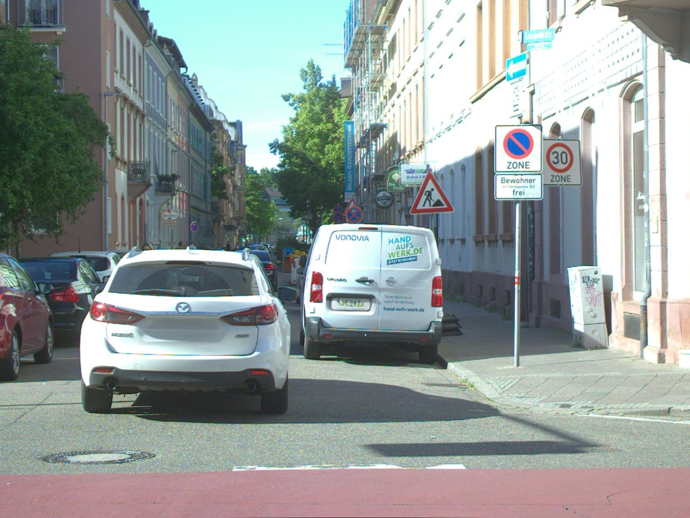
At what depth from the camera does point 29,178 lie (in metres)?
29.7

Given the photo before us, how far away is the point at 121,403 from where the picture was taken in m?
13.3

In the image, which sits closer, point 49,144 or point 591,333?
point 591,333

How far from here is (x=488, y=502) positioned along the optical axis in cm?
819

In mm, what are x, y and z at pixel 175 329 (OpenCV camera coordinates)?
(-1389, 571, 12113)

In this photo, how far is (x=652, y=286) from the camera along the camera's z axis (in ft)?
65.5

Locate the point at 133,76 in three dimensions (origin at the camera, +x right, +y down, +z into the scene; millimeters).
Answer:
(-8906, -7627, 62282)

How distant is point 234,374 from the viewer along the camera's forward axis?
11967 mm

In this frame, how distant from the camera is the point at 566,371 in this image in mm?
17432

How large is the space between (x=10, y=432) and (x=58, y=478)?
7.98 feet

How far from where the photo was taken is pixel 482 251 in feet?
122

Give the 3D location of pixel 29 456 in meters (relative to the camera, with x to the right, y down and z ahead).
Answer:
(-2.20, 1.37, 10.34)

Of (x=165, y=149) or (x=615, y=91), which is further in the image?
(x=165, y=149)

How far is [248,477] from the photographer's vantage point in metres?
9.23

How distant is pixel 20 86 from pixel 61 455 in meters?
19.8

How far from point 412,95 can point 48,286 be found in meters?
40.7

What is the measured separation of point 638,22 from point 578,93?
649 centimetres

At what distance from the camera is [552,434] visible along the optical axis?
38.7 ft

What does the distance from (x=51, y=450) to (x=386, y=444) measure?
2.45 metres

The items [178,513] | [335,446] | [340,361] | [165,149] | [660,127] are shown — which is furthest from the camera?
[165,149]

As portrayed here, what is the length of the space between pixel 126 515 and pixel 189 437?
358 cm

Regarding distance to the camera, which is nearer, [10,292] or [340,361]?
[10,292]

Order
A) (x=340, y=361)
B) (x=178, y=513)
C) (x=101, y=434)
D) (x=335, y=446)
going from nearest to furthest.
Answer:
(x=178, y=513), (x=335, y=446), (x=101, y=434), (x=340, y=361)
